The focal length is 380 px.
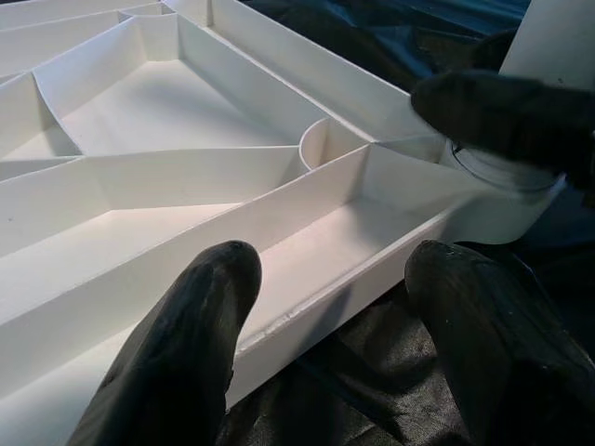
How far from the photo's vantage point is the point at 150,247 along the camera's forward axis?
0.129m

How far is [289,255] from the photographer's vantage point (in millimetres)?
171

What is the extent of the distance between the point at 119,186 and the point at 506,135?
0.157 metres

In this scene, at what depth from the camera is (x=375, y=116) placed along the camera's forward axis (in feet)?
0.756

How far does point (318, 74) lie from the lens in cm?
25.2

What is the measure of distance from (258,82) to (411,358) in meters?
0.172

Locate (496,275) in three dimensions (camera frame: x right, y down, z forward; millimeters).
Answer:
(38, 10, 73)

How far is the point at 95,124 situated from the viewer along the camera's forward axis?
220mm

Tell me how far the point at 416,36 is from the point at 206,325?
32.5 cm

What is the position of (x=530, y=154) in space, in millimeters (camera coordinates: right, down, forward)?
(77, -23, 126)

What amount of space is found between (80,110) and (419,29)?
0.278 m

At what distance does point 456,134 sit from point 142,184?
134mm

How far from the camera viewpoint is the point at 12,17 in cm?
23.1

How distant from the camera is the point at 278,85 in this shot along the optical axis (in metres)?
0.215

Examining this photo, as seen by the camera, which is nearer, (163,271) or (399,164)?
(163,271)

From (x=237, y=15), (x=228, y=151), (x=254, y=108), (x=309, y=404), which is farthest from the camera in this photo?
(x=237, y=15)

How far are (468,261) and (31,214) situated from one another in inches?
6.53

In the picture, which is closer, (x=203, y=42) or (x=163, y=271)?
(x=163, y=271)

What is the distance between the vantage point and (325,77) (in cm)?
24.8

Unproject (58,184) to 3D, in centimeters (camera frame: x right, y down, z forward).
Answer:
(-10.0, -1.6, 15.4)

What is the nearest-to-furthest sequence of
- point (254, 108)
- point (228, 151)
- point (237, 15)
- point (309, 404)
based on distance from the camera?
point (309, 404) → point (228, 151) → point (254, 108) → point (237, 15)

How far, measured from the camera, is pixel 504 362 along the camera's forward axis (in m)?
0.061

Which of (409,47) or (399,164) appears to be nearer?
(399,164)
